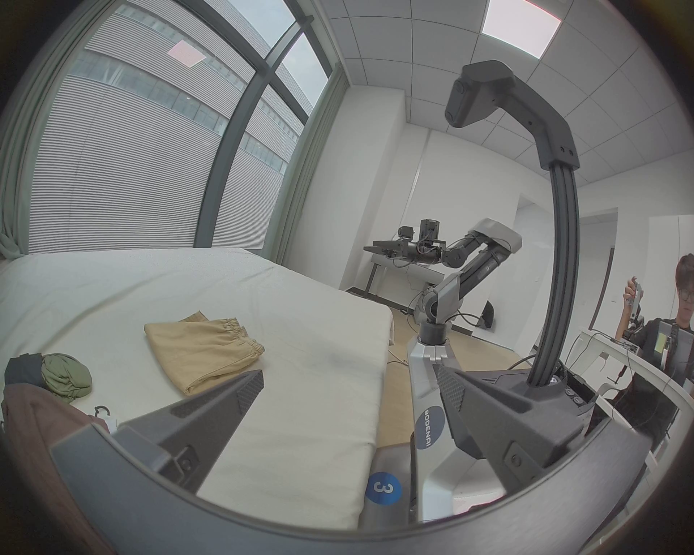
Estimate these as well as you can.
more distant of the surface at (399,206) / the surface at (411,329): The surface at (399,206).
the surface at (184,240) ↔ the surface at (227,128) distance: 0.96 meters.
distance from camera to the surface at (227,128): 1.09 meters.
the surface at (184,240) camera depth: 1.18 meters.
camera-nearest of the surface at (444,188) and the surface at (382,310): The surface at (382,310).
